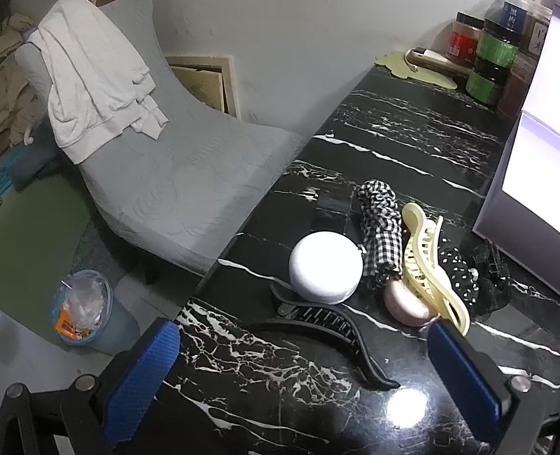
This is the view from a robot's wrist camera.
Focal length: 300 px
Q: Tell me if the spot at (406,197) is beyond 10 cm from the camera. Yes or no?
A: Yes.
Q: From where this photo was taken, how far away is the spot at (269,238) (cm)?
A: 24.8 cm.
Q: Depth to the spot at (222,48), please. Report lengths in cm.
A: 75.7 cm.
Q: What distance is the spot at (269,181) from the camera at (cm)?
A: 70.2 cm.
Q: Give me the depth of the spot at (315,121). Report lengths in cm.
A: 80.3 cm.
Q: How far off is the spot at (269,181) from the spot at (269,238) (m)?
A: 0.470 m.
